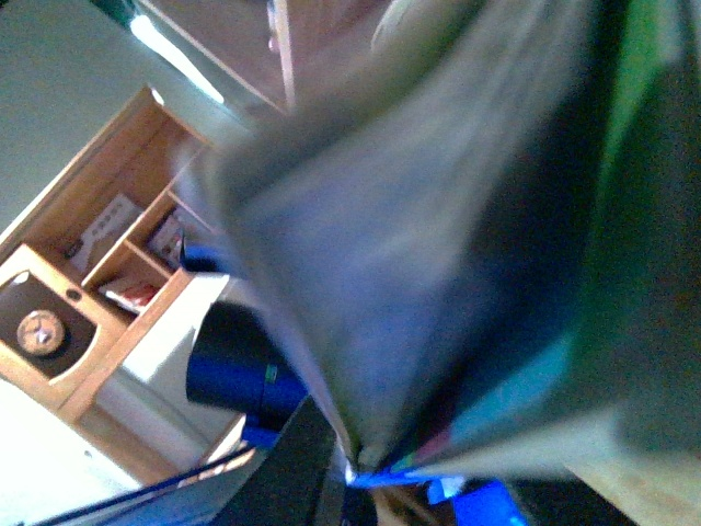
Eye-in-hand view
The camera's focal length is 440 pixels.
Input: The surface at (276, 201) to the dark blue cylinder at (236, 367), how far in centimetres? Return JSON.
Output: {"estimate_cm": 12.2}
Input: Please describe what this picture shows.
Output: The picture shows a tilted indoor view in which a blurred, sheet-like item fills much of the foreground, with a wooden cabinet and a dark cylindrical object to the left.
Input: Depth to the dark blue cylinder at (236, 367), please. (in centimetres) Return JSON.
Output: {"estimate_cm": 19.6}
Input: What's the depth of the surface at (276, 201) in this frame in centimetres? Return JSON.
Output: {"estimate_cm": 9.6}
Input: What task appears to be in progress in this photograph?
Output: The gripper appears to be handling a flexible, sheet-like item, although the exact purpose is unclear.
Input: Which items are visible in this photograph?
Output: The view includes a blurry, flexible multicoloured item, a wooden cabinet with compartments, a dark cylindrical object, bright blue parts near the bottom and a light at the top.
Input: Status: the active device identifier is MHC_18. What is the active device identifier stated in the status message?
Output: MHC_18
